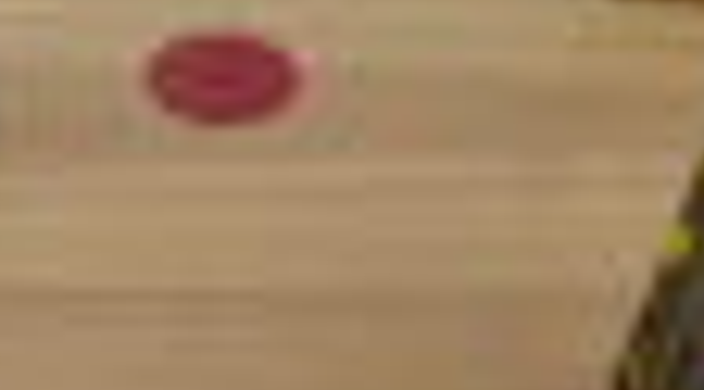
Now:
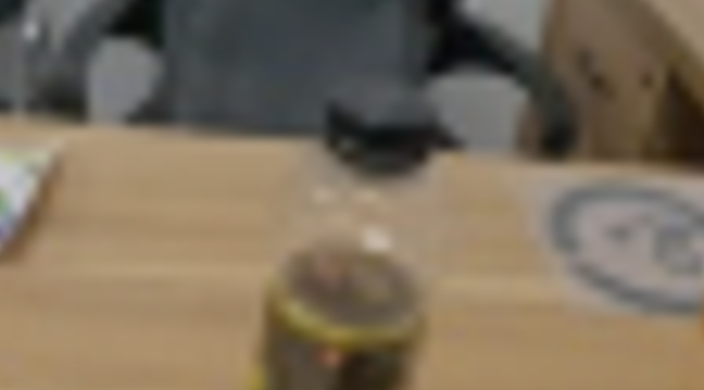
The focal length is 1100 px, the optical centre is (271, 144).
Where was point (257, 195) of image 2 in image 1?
out of view
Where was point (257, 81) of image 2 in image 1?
out of view
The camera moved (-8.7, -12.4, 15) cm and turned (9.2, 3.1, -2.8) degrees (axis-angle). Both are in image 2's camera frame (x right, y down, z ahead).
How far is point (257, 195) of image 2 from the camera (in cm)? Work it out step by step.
Match in image 1: out of view, so can't triangulate
Depth ≈ 77.2 cm
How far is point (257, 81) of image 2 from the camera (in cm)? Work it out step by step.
Match in image 1: out of view, so can't triangulate
Depth ≈ 135.4 cm
